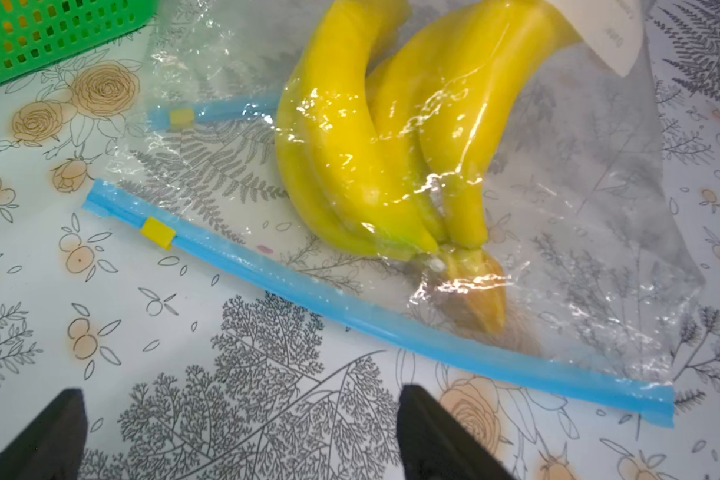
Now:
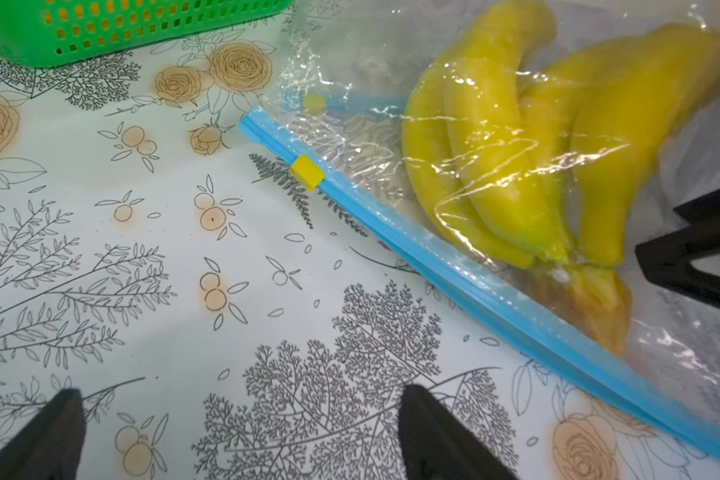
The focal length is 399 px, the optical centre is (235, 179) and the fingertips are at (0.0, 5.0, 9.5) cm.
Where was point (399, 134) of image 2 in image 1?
[272, 132]
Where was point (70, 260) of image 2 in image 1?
out of view
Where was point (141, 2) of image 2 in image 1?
out of view
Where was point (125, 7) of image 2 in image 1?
out of view
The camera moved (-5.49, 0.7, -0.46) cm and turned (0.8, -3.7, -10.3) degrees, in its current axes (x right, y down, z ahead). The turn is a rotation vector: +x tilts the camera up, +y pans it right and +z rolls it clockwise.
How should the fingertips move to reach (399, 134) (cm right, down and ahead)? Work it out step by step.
In image 1: (272, 132)
Lens distortion: small
Without the rotation = (272, 132) rotated by (-0.8, 3.7, 10.3) degrees = (305, 147)
Shift in x = 305 - 399 = -94 px
Pixels from centre = 305 - 235 = 70 px
Depth = (focal length · move right - pixels from centre · move ahead) / shift = (399 · (-5.49) - 70 · (-0.46)) / (-94) = (-2190.51 - (-32.2)) / (-94) = -2158.31 / (-94) = 23.0 cm
Right of the camera ≈ 9.4 cm
Down from the camera ≈ -2.4 cm
Offset = (right, down, depth) - fingertips = (9.4, -2.4, 23.0) - (0.0, 5.0, 9.5) = (9.4, -7.4, 13.5) cm
Between the fingers? no
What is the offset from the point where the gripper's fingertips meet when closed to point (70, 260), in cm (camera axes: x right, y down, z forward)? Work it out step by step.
In image 1: out of view, so can't triangulate
Depth ≈ 17.8 cm
Right of the camera ≈ -7.4 cm
Down from the camera ≈ 3.4 cm
Offset = (right, down, depth) - fingertips = (-7.4, 3.4, 17.8) - (0.0, 5.0, 9.5) = (-7.4, -1.6, 8.3) cm
Between the fingers? no
